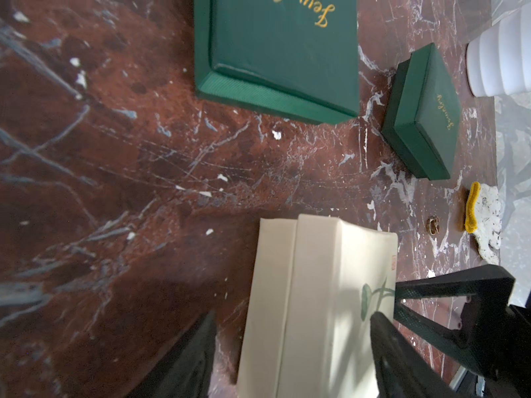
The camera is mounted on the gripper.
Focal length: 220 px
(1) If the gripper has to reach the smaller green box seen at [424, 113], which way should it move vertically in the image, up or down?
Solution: up
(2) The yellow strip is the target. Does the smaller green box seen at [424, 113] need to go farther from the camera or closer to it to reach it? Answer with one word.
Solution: farther
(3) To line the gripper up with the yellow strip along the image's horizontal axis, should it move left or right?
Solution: right
